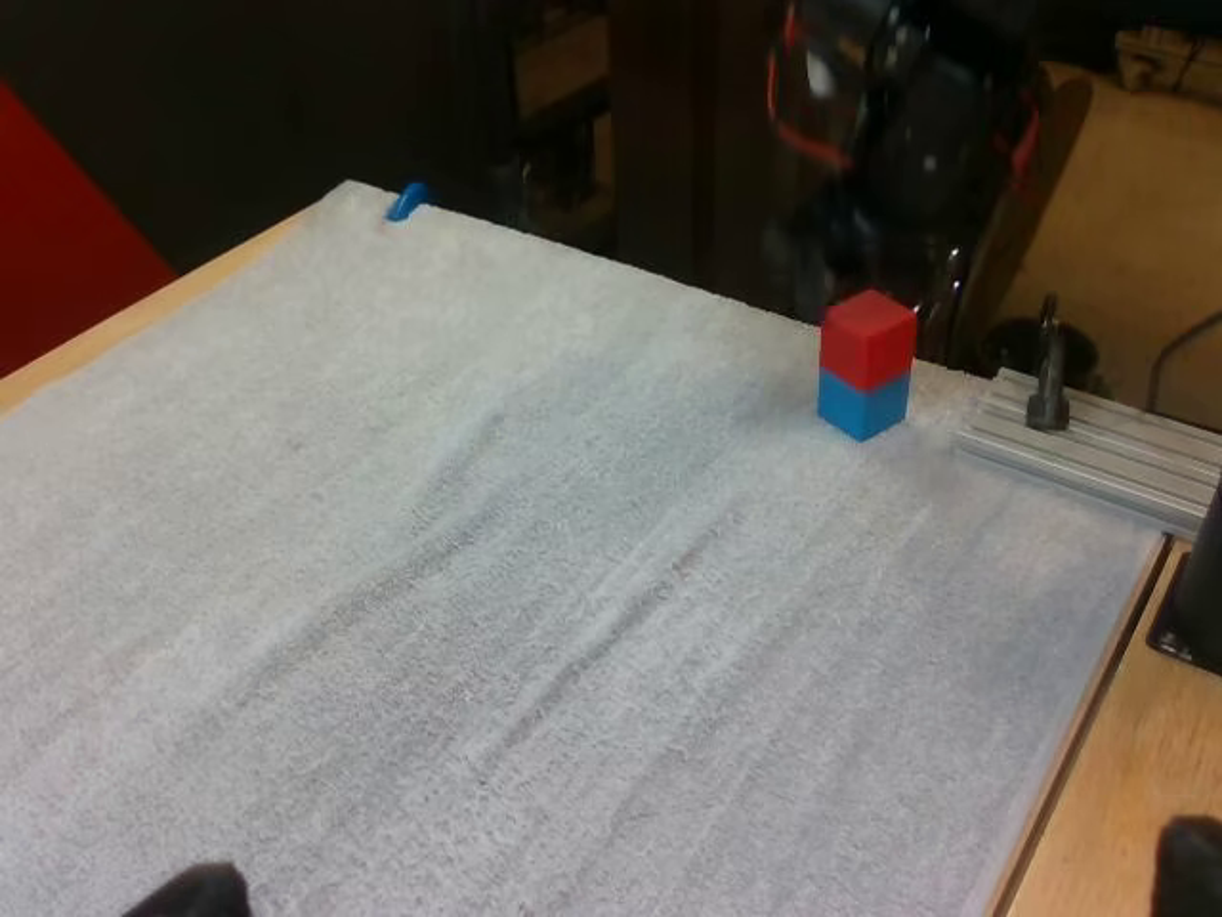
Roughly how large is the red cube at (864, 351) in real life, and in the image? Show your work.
Physical size ≈ 5.7 cm
Endpoints: (855, 389), (879, 293)
Apparent size = sqrt((879 - 855)^2 + (389 - 293)^2) = 99 px
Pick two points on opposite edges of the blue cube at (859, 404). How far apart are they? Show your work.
Physical size ≈ 5.4 cm
Endpoints: (817, 403), (905, 407)
Apparent size = sqrt((905 - 817)^2 + (407 - 403)^2) = 88 px
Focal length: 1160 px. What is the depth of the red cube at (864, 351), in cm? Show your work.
Distance = focal length * physical size / apparent size = 1160 * 5.7 / 99 = 66.8 cm
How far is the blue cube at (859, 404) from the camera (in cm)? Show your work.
Distance = focal length * physical size / apparent size = 1160 * 5.4 / 88 = 71.2 cm
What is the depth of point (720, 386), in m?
0.784
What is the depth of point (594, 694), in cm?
58.1
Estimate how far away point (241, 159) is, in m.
1.232
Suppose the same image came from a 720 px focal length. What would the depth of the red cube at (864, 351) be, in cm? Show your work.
Distance = focal length * physical size / apparent size = 720 * 5.7 / 99 = 41.5 cm
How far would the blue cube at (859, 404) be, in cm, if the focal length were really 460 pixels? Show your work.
Distance = focal length * physical size / apparent size = 460 * 5.4 / 88 = 28.2 cm
